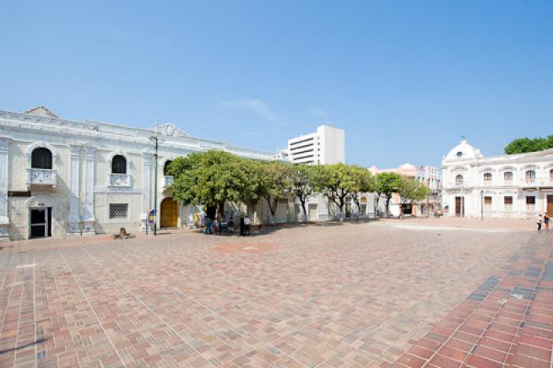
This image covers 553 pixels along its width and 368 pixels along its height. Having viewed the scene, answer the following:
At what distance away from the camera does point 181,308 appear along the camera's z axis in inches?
201

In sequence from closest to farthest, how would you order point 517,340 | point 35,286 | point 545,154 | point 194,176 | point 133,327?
point 517,340
point 133,327
point 35,286
point 194,176
point 545,154

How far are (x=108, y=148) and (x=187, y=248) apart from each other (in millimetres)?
11669

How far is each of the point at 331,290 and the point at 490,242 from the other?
11.6 meters

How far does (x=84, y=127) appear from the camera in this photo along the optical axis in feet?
61.6

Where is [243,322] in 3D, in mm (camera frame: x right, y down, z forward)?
(-544, 2292, 4452)

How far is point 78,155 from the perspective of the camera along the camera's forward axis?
18.1 meters

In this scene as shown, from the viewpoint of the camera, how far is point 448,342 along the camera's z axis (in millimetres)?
3610

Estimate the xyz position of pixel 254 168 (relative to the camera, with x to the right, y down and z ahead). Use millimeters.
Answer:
(-1466, -979, 18503)

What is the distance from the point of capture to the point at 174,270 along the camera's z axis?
8.09 meters

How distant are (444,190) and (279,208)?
1136 inches

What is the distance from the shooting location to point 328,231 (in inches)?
775

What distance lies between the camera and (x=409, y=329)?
409cm

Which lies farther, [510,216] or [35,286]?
[510,216]

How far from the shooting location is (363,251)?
11179mm

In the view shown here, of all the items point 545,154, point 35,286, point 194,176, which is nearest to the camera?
point 35,286

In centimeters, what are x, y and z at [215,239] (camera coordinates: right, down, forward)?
(-345, 318, 1561)

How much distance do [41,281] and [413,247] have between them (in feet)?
42.5

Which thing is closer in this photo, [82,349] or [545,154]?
[82,349]

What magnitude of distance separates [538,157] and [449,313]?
4306 centimetres

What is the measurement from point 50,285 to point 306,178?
1961 cm

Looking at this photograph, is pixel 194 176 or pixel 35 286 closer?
pixel 35 286

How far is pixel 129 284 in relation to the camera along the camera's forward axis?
21.8 feet
